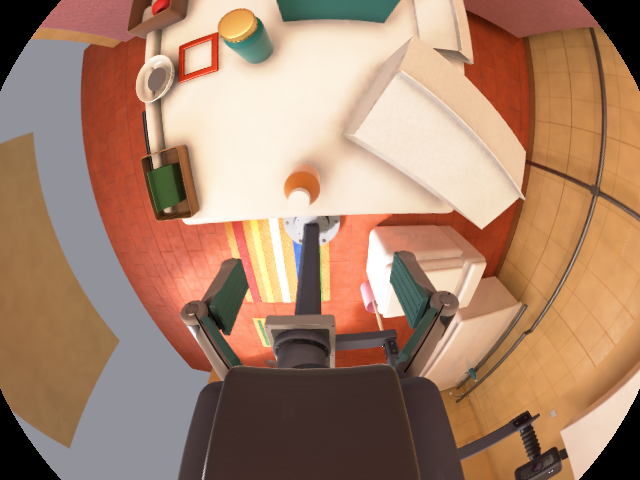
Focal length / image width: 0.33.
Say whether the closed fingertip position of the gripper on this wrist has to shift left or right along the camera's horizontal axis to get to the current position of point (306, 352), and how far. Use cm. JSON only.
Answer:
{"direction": "left", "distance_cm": 2.6}

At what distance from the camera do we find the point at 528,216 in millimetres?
1195

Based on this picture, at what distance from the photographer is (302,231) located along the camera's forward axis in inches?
50.97

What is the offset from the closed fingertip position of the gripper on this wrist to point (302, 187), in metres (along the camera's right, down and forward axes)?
(-0.023, -0.093, 0.156)

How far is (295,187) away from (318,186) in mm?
42

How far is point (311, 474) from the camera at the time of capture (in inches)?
0.62

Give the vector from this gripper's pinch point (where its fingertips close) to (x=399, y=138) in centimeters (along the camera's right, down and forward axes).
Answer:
(10.0, -14.5, 9.5)

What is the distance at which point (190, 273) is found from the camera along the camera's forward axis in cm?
158.8

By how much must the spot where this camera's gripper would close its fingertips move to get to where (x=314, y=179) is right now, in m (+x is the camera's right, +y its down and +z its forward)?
(-0.007, -0.114, 0.187)

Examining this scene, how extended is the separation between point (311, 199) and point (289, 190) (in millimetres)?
37

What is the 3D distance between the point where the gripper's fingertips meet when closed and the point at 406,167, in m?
0.206

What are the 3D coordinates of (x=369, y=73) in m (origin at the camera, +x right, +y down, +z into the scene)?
(0.094, -0.316, 0.310)

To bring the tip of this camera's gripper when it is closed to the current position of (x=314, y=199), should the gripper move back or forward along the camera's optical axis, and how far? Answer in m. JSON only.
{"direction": "forward", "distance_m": 0.198}

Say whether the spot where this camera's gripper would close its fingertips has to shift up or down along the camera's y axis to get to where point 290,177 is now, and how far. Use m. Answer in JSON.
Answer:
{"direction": "up", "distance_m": 0.117}

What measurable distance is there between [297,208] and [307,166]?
0.124 m

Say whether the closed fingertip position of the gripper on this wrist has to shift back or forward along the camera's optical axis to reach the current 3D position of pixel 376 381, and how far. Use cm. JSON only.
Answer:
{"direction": "back", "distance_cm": 10.6}

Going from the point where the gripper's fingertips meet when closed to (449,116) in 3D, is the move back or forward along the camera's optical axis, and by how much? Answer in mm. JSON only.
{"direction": "forward", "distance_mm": 57}

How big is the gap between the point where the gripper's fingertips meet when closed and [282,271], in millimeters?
1465

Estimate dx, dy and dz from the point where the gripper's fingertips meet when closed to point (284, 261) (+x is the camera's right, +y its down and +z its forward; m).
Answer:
(-0.256, 0.136, 1.387)

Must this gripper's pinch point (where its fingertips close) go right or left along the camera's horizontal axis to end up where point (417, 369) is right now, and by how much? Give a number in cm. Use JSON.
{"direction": "right", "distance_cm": 3.9}
